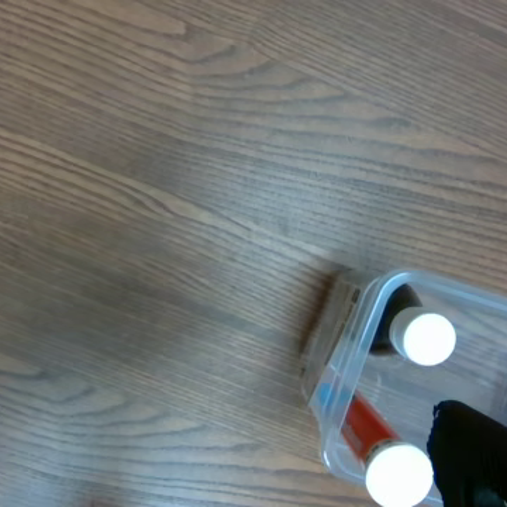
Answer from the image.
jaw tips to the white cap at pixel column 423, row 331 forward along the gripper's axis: 13 cm
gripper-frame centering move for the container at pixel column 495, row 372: right 24 cm / down 18 cm
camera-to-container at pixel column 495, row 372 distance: 38 cm
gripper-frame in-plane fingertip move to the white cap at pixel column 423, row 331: right 12 cm / down 7 cm
